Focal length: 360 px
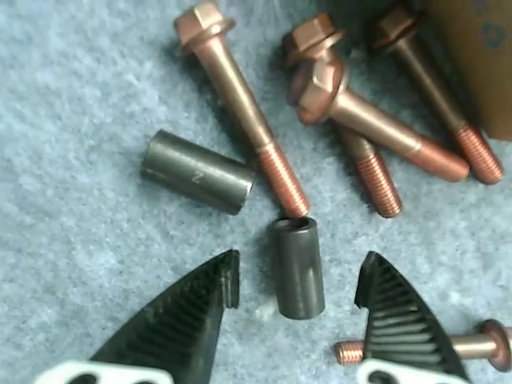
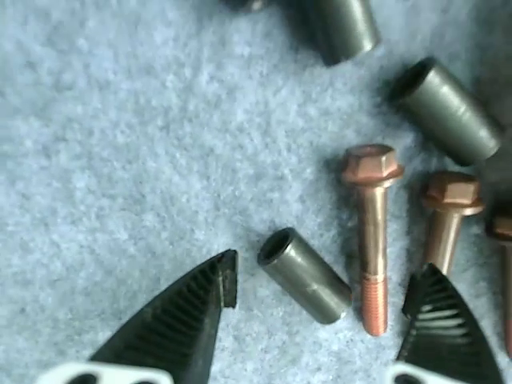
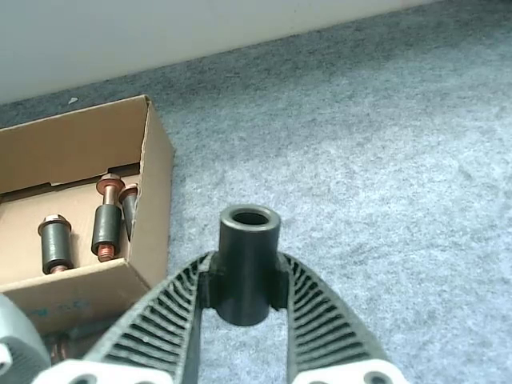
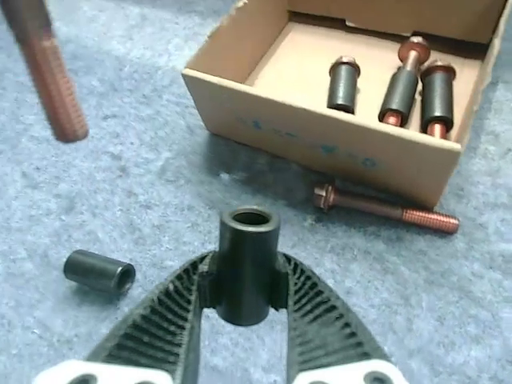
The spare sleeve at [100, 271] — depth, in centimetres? 19.1 cm
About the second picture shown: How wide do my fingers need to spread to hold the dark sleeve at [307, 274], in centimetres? 1.6 cm
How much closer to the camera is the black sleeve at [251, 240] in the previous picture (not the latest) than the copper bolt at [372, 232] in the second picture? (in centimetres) 2.1 cm
